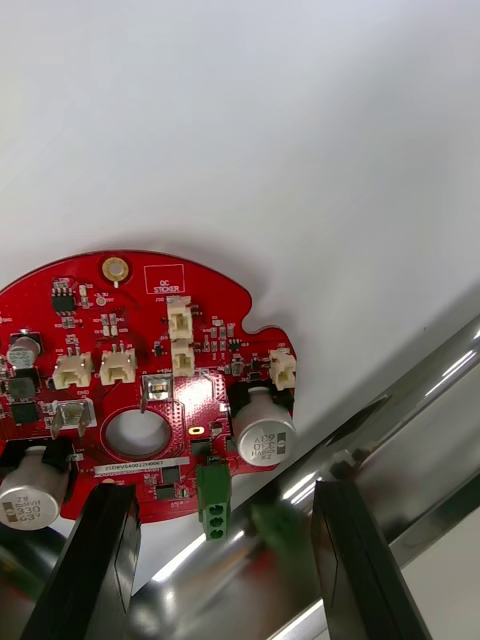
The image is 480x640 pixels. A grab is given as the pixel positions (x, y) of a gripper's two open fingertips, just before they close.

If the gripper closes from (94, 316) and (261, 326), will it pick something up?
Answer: Yes

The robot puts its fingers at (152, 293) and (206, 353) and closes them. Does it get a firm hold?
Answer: No

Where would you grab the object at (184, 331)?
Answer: [[123, 338], [236, 330]]

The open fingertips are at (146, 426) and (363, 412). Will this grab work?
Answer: Yes

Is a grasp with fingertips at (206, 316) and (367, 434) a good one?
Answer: No

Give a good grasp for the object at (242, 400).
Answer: [[148, 418], [366, 393]]

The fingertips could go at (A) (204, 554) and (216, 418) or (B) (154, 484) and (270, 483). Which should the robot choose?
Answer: B

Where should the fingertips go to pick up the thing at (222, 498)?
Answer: [[160, 495], [262, 490]]

